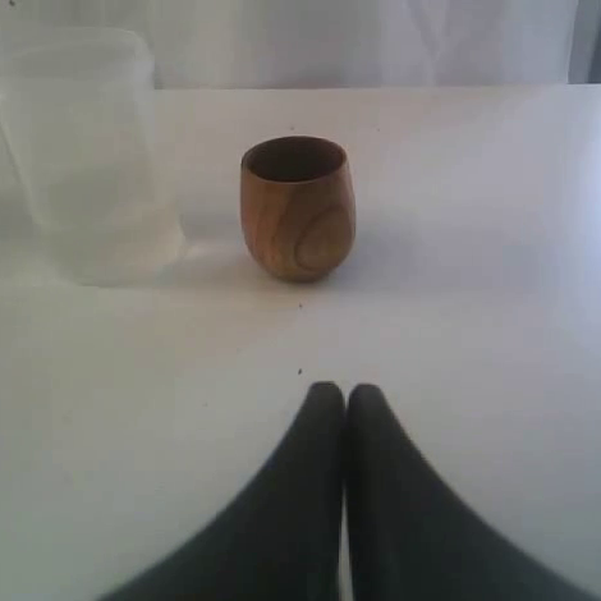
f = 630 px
Judging by the image, how wide do you think the wooden cup at column 296, row 205 is, in cm? Reply in plain English.
Around 7.9 centimetres across.
The wooden cup at column 296, row 205 is how far from the camera, in cm? Reply in plain English.
41.0 centimetres, roughly.
